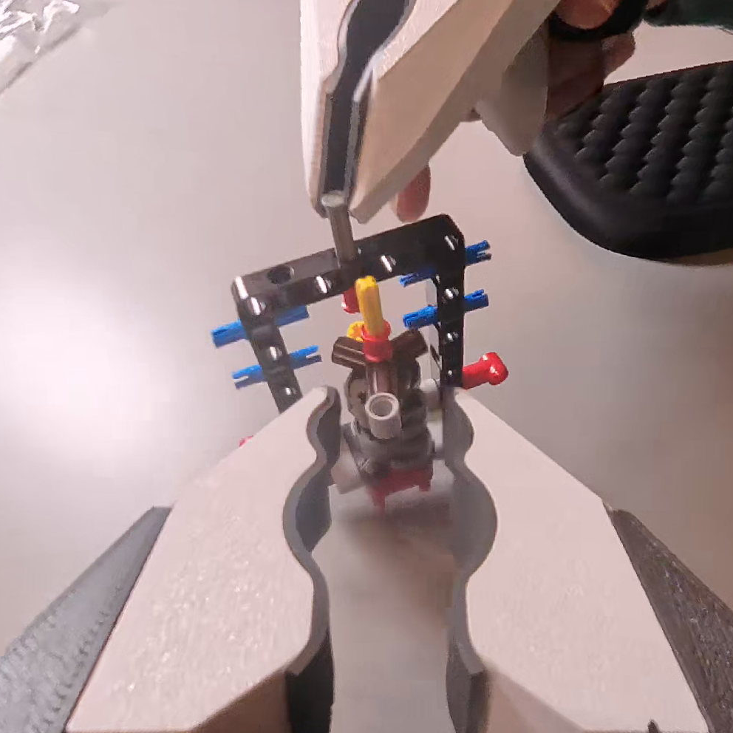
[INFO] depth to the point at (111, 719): 0.061 m
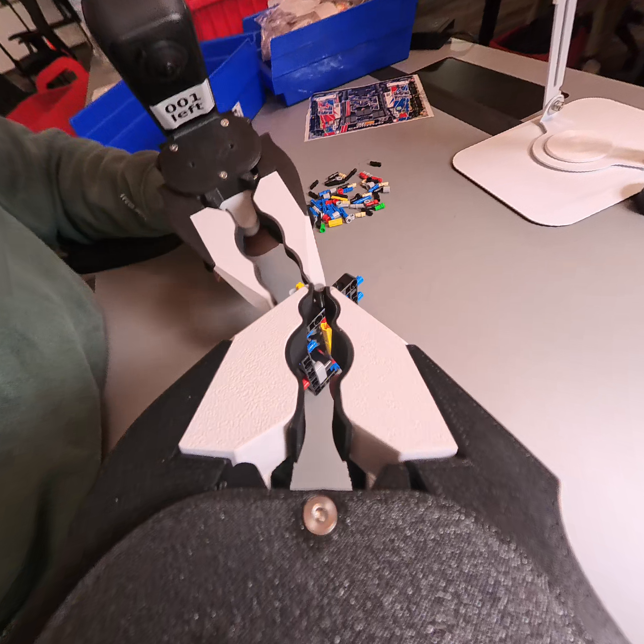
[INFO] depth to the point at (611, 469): 0.180 m
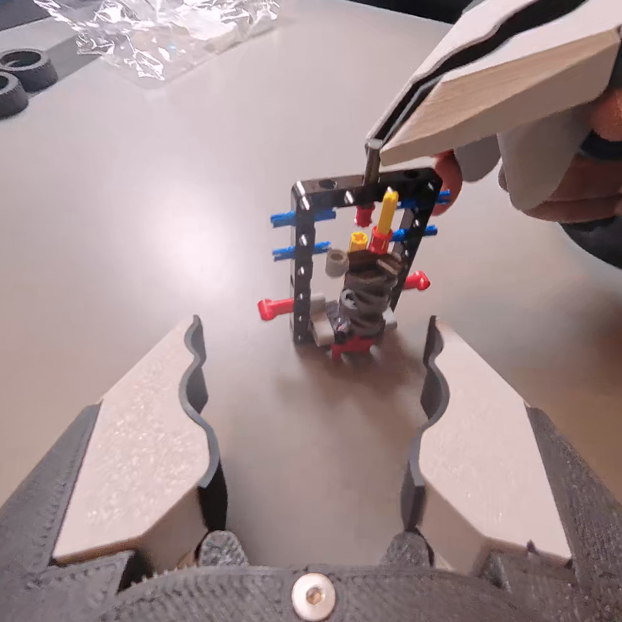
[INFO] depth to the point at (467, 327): 0.207 m
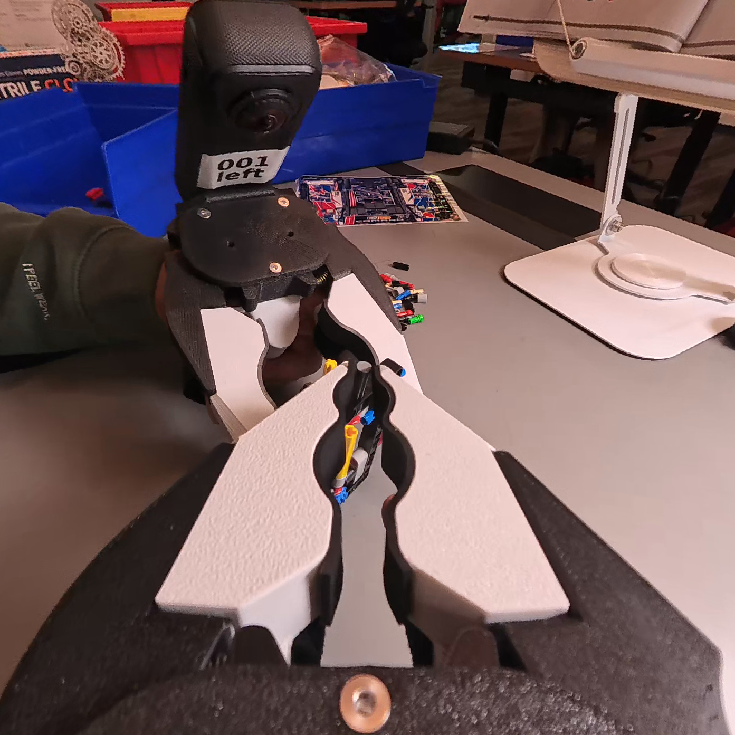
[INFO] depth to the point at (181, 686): 0.047 m
